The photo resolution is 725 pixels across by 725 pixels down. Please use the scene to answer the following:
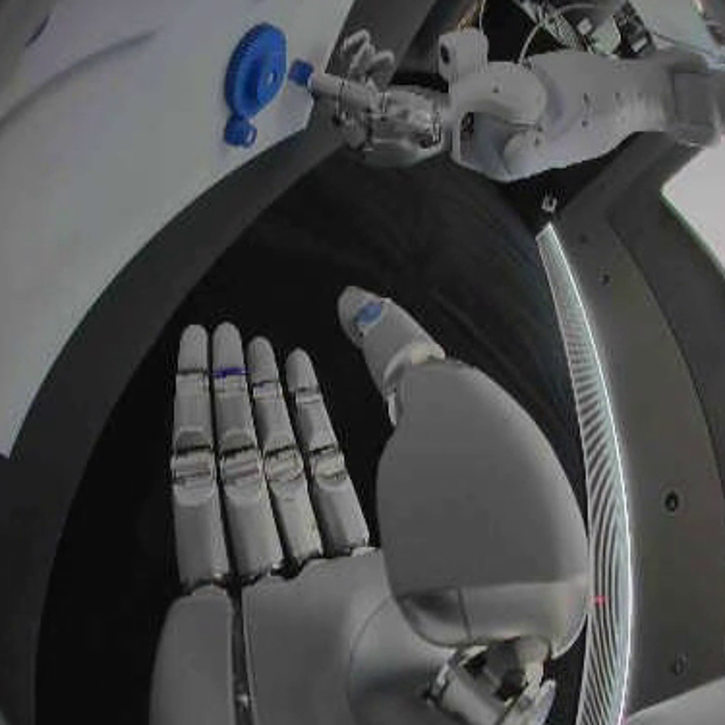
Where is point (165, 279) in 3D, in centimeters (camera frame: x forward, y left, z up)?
(20.1, 18.3, 6.7)

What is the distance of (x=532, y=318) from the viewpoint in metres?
1.379

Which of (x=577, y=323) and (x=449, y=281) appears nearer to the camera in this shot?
(x=449, y=281)

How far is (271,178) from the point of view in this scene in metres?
0.321

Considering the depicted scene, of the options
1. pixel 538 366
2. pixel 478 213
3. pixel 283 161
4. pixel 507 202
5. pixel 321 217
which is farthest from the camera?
pixel 507 202

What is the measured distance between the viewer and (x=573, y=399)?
129.9cm

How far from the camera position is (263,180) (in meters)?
0.302

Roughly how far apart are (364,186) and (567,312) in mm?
1693

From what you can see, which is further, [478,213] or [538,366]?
[478,213]

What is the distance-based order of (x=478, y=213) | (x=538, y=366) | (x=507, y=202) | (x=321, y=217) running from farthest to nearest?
(x=507, y=202), (x=478, y=213), (x=538, y=366), (x=321, y=217)

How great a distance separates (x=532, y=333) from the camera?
1.294m

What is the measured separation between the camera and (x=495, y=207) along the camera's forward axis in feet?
6.279

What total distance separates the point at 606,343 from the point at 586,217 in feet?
3.599

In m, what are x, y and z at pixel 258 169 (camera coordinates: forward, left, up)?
(0.271, 0.124, 0.187)

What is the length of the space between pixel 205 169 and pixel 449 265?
1.100 metres

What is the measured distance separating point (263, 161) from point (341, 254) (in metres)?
0.572

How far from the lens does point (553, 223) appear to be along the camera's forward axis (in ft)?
7.091

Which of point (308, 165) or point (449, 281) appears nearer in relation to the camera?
point (308, 165)

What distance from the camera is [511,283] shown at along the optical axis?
4.618 feet

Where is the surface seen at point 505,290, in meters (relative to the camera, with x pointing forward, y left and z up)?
(1.315, -0.792, 0.339)

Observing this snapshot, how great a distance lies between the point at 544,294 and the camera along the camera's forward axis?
1690 millimetres

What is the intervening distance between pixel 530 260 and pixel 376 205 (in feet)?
5.090

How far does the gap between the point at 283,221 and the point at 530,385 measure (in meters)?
1.171
